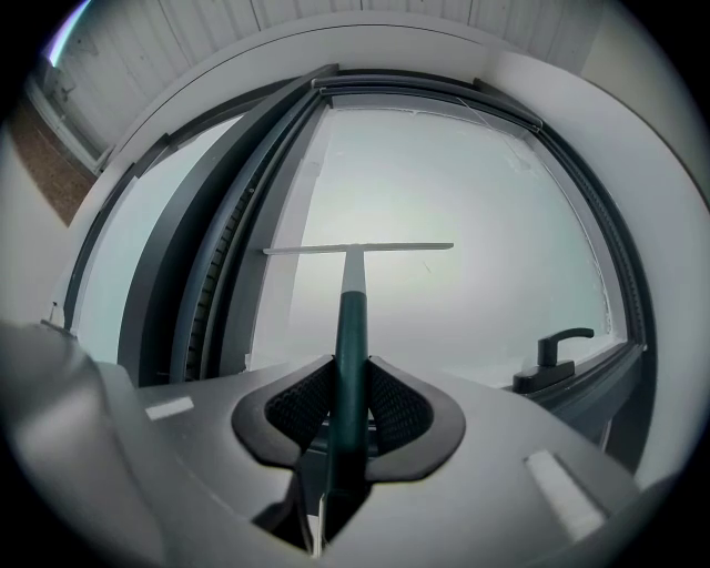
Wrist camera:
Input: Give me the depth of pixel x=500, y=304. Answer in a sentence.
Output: It's roughly 7.3 inches from the lens.
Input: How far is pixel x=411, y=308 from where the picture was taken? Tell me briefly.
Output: Close to 7.6 inches.
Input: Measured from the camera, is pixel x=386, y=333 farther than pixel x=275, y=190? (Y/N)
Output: N.
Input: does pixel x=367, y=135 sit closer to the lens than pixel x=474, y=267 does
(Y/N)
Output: N.
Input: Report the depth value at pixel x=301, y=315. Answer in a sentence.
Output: Pixel x=301, y=315 sits about 7.7 inches away.
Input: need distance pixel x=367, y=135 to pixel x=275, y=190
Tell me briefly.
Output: Just about 11.3 inches.
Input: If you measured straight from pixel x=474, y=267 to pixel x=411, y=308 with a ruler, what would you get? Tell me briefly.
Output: Somewhere around 4.4 inches.
